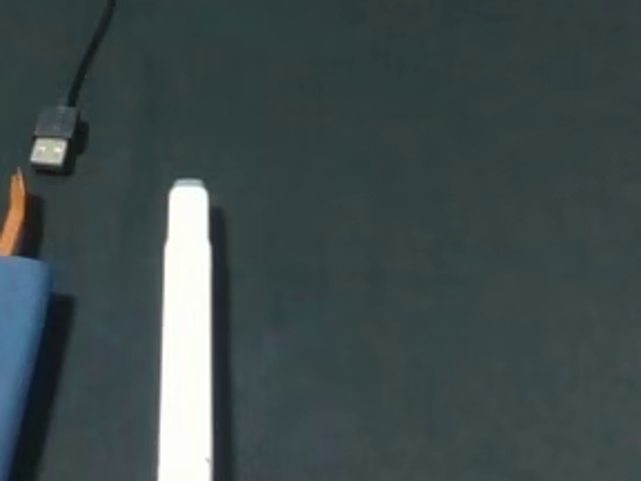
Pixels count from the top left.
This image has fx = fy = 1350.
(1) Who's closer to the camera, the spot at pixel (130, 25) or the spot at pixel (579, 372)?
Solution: The spot at pixel (579, 372)
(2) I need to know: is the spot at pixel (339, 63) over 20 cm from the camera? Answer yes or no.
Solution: Yes
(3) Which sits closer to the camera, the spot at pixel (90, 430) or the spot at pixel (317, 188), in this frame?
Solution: The spot at pixel (90, 430)
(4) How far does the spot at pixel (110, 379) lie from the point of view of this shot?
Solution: Approximately 43.4 cm
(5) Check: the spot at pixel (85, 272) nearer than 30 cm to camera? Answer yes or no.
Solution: No
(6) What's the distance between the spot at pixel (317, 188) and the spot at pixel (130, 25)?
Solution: Approximately 11.3 cm
